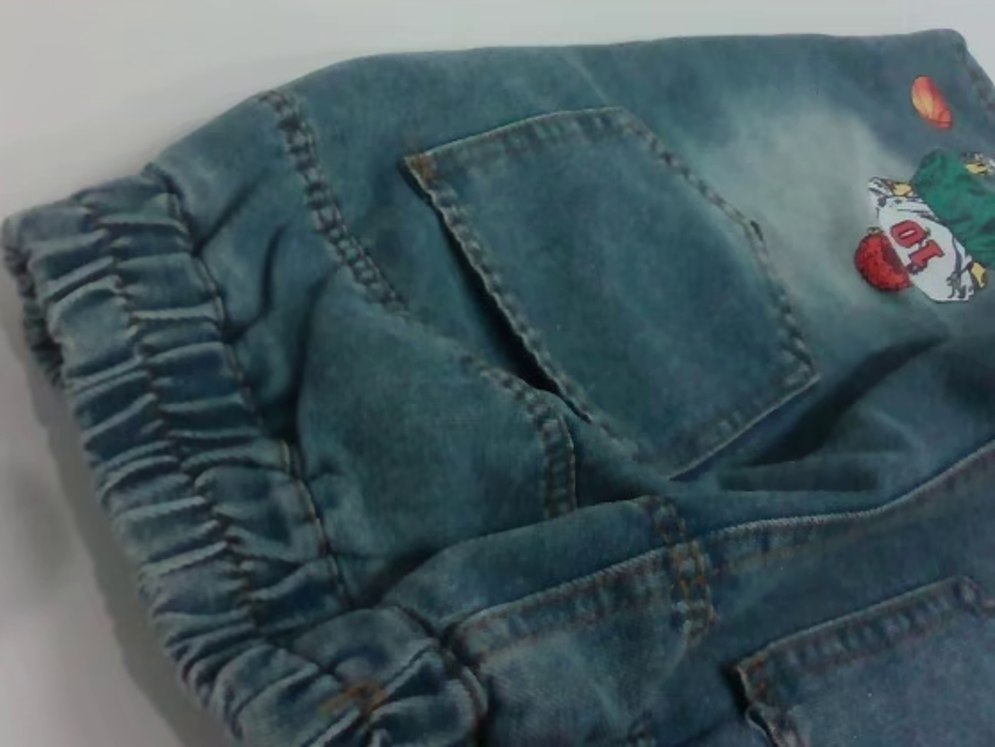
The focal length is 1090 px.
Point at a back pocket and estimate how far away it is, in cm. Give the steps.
Pixel: (631, 281)
Edge pixels: (528, 120), (739, 433)
Span in pixels = √((739 - 528)² + (433 - 120)²) = 377 px
Actual span ≈ 12.5 cm
Distance = focal length × actual span / span in pixels = 1090 × 12.5 / 377 = 36.1 cm
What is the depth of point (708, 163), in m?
0.412
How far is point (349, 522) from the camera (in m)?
0.260
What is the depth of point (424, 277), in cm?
31.6
